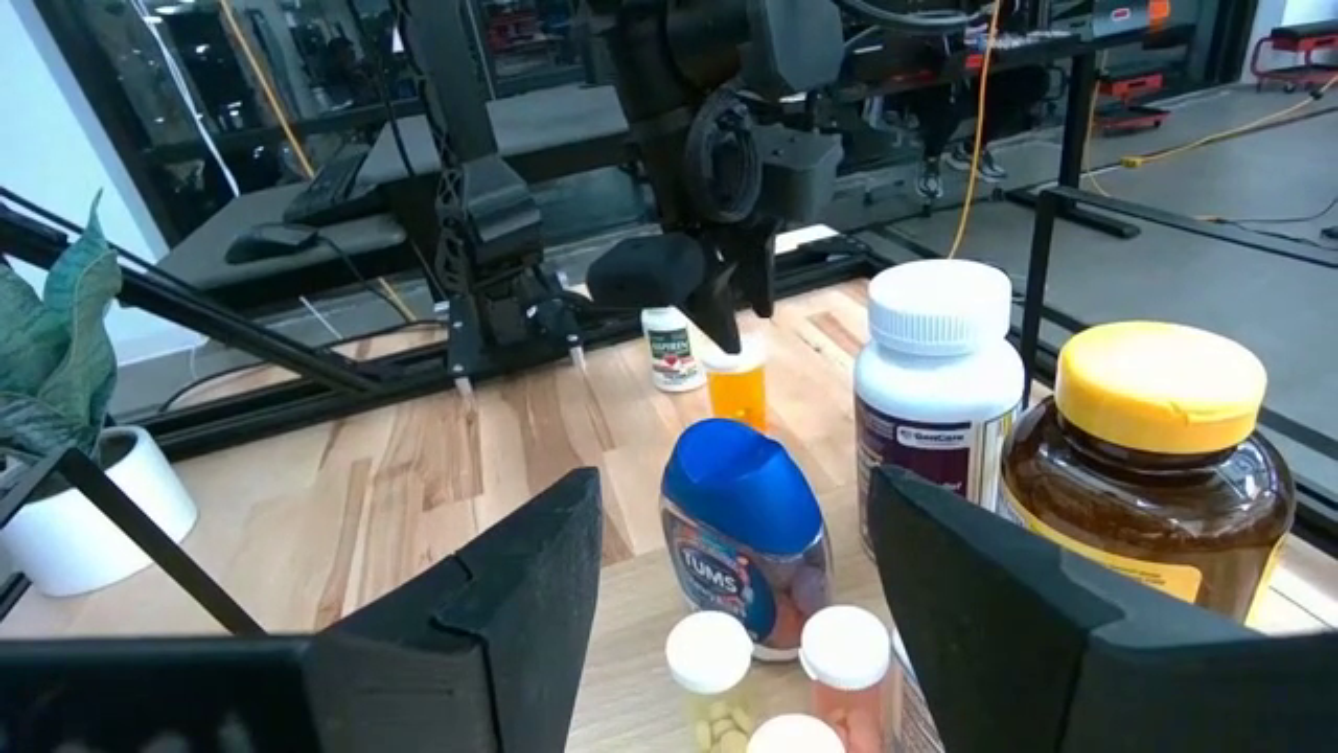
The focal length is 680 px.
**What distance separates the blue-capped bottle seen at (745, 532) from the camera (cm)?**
23.1 centimeters or so.

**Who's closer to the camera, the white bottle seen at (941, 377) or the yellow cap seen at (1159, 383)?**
I'd say the yellow cap.

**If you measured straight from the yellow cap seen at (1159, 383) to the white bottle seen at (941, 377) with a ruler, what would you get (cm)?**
7.9 centimeters

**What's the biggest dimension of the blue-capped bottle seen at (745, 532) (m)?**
It's about 0.096 meters long.

